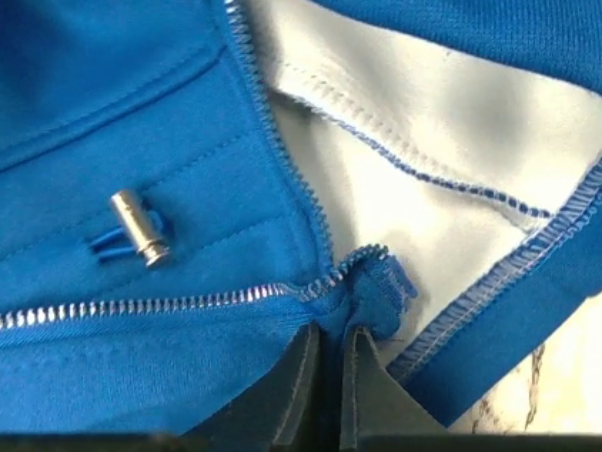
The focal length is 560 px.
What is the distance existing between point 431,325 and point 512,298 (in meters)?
0.02

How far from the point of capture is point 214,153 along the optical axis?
155 millimetres

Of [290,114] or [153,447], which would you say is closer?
[153,447]

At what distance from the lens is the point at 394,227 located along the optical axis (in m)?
0.16

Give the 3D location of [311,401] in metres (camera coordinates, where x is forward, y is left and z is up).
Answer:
(0.099, -0.002, -0.032)

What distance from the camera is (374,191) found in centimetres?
15.6

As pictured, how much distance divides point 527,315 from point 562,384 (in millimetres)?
23

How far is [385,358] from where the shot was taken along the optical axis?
0.16 meters

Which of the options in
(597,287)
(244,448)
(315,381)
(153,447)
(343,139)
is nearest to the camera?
(153,447)

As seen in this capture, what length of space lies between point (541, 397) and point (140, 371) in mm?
109

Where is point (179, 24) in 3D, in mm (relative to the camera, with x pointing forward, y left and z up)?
(150, 31, 51)

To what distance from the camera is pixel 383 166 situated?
15.4cm

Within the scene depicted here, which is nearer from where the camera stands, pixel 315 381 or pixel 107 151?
pixel 315 381

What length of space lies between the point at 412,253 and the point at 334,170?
32 millimetres

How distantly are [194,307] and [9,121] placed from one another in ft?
0.22

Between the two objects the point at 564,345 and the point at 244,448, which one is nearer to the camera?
the point at 244,448

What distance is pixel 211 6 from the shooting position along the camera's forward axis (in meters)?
0.15

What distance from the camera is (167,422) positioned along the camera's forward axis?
0.471 feet

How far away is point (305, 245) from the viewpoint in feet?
0.50

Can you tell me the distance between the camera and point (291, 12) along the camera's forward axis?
0.14 metres

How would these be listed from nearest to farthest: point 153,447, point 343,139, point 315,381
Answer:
point 153,447, point 315,381, point 343,139

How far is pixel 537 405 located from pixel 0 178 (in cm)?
15.7

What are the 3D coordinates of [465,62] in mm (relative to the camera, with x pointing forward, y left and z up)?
(141, -42, 41)
